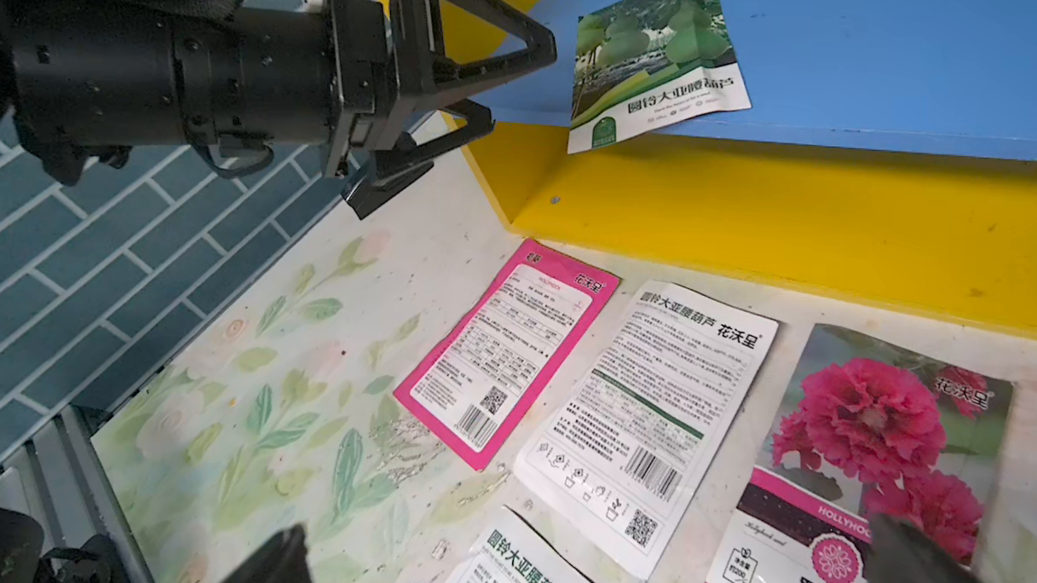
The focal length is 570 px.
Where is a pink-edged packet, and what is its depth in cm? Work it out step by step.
Pixel: (473, 385)
Opposite edges: (436, 434), (569, 256)
Apparent span = sqrt((569 - 436)^2 + (434 - 256)^2) = 222 px
Real span: about 17.2 cm
Distance = focal length * real span / apparent span = 570 * 17.2 / 222 = 44.2 cm
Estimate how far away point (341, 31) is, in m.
0.245
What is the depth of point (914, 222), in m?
0.414
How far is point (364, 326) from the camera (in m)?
0.540
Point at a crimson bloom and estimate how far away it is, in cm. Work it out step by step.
Pixel: (870, 414)
Opposite edges: (807, 436), (935, 405)
Apparent span = sqrt((935 - 807)^2 + (436 - 405)^2) = 132 px
Real span: about 7.5 cm
Distance = focal length * real span / apparent span = 570 * 7.5 / 132 = 32.4 cm
